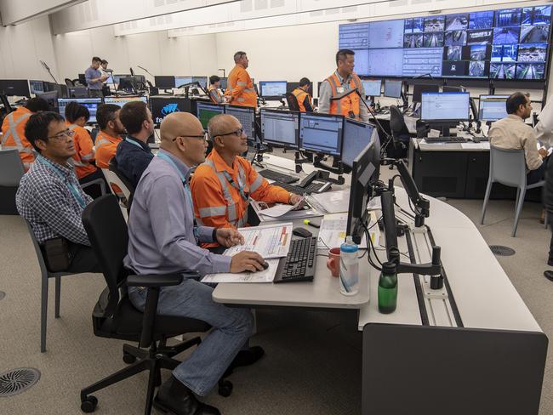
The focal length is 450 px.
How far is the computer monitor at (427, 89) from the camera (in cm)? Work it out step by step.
Opposite edges: (413, 91), (438, 91)
True span across the view ≈ 37.1 cm
Span in pixels = 438 - 413 = 25 px
Distance = focal length × true span / span in pixels = 450 × 37.1 / 25 = 667.8 cm
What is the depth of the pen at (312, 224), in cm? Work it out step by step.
Opposite edges: (303, 220), (320, 226)
True span across the view ≈ 8.9 cm
Span in pixels = √((320 - 303)² + (226 - 220)²) = 18 px
Distance = focal length × true span / span in pixels = 450 × 8.9 / 18 = 222.5 cm
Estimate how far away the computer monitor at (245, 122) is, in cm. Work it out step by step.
Opposite edges: (225, 105), (256, 141)
True span across the view ≈ 38.7 cm
Span in pixels = √((256 - 225)² + (141 - 105)²) = 48 px
Distance = focal length × true span / span in pixels = 450 × 38.7 / 48 = 362.8 cm
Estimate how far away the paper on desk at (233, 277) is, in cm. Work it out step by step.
Opposite edges: (203, 276), (275, 275)
True span across the view ≈ 26.7 cm
Span in pixels = √((275 - 203)² + (276 - 275)²) = 72 px
Distance = focal length × true span / span in pixels = 450 × 26.7 / 72 = 166.9 cm
